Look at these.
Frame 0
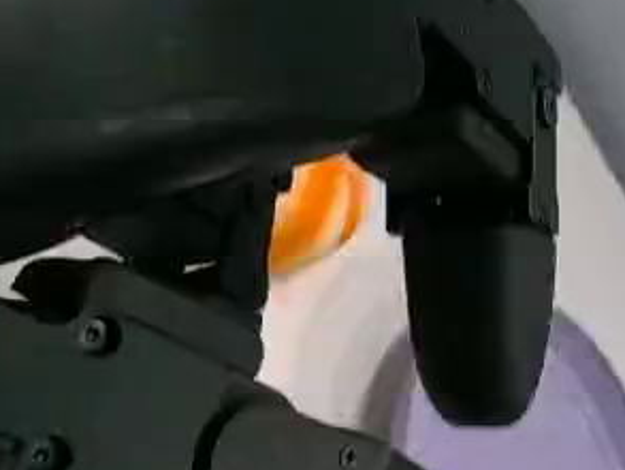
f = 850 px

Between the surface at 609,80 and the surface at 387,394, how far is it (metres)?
0.314 m
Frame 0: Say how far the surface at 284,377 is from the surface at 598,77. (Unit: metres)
0.349 m
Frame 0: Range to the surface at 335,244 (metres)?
0.272 m
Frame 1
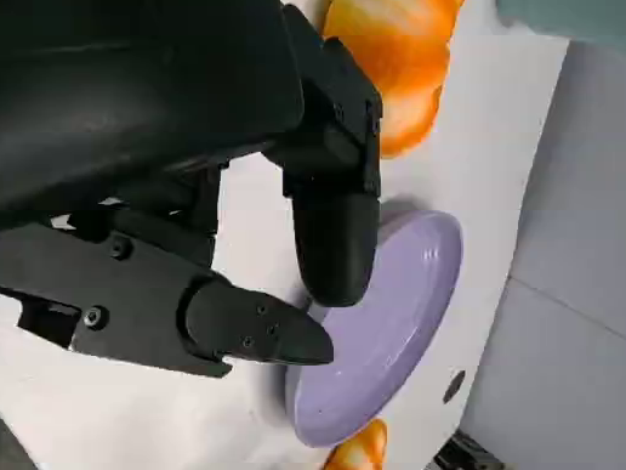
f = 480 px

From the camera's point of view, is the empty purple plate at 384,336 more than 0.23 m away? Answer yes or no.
yes
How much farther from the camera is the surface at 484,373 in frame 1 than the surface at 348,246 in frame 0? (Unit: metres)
0.375 m
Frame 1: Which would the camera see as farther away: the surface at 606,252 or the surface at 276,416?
the surface at 606,252
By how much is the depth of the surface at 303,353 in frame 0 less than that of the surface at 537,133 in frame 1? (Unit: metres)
0.196 m
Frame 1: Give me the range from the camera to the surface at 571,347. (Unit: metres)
0.571 m
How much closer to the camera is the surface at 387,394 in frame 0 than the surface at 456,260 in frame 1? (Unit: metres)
0.083 m
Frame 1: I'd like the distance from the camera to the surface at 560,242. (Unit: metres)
0.534 m
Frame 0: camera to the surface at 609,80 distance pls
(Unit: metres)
0.526 m
